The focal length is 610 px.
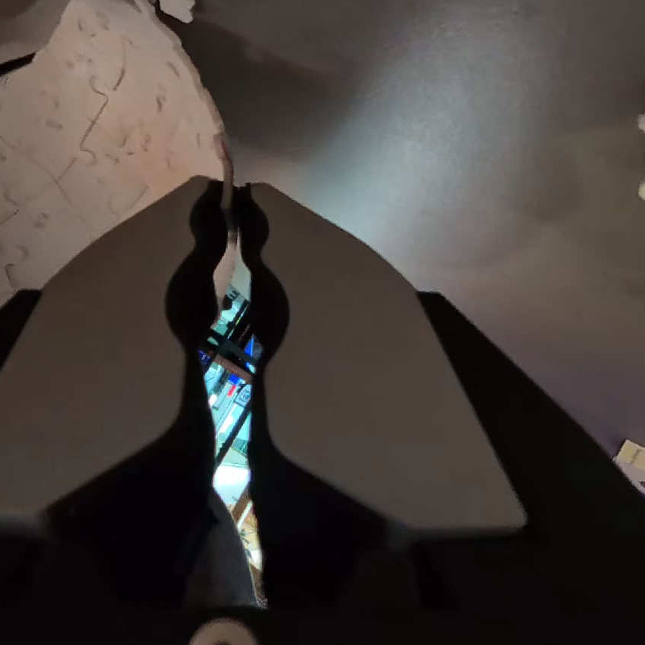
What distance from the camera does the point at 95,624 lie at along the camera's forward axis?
0.053m

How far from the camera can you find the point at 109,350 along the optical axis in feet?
0.266

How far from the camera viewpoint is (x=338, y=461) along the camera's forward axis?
0.073 m

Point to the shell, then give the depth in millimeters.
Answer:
[55,140], 167 millimeters

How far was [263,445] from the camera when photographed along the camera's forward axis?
0.073 m

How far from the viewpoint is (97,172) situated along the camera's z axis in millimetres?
170
